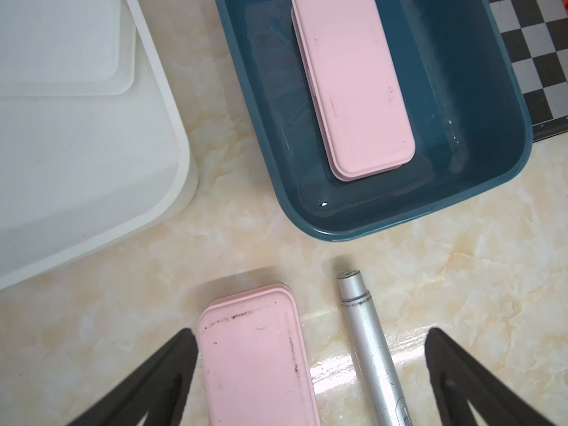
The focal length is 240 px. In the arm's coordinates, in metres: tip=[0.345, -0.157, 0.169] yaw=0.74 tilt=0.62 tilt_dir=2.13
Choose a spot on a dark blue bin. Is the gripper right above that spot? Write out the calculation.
Dark blue bin: at (469, 120)
Going straight down, the gripper lands at: (292, 281)
Gap right in the image ~ 0.196 m
Gap up in the image ~ 0.165 m
Image right, in the arm's axes = (cos(yaw), sin(yaw)) = (cos(0.74), sin(0.74)) = (0.738, 0.674)
Image up, in the arm's axes = (-sin(yaw), cos(yaw)) = (-0.674, 0.738)
Move = gap right * image right + gap up * image up = 0.196 * (0.738, 0.674) + 0.165 * (-0.674, 0.738) = (0.033, 0.254) m
Goal = tip + move = (0.345, -0.157) + (0.033, 0.254) = (0.378, 0.097) m
Length of the move = sqrt(0.033**2 + 0.254**2) = 0.256 m
Lined up (within 0.02 m)? 0.256 >= 0.02, so no
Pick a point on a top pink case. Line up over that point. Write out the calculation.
Top pink case: at (363, 120)
Going straight down, the gripper lands at: (292, 281)
Gap right in the image ~ 0.065 m
Gap up in the image ~ 0.149 m
Image right, in the arm's axes = (cos(yaw), sin(yaw)) = (cos(0.74), sin(0.74)) = (0.738, 0.674)
Image up, in the arm's axes = (-sin(yaw), cos(yaw)) = (-0.674, 0.738)
Move = gap right * image right + gap up * image up = 0.065 * (0.738, 0.674) + 0.149 * (-0.674, 0.738) = (-0.052, 0.154) m
Goal = tip + move = (0.345, -0.157) + (-0.052, 0.154) = (0.293, -0.003) m
Length of the move = sqrt((-0.052)**2 + 0.154**2) = 0.163 m
Already lined up (within 0.02 m)? 0.163 >= 0.02, so no
